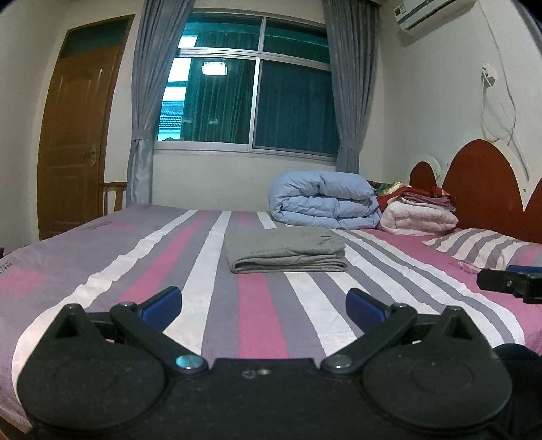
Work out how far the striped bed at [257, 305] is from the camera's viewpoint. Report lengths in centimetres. 38
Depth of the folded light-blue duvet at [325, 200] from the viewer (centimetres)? 115
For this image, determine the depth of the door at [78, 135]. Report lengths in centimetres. 159
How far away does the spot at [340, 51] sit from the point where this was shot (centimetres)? 174
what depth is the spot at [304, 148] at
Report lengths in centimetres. 203
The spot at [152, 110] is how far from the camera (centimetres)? 163
